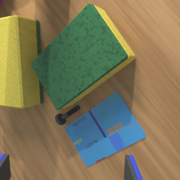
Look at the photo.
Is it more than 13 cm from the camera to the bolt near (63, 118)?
Yes.
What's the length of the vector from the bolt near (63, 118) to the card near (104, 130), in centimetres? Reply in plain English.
Around 5.2 cm.
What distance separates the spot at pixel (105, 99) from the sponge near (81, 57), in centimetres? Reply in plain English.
Approximately 5.5 cm.
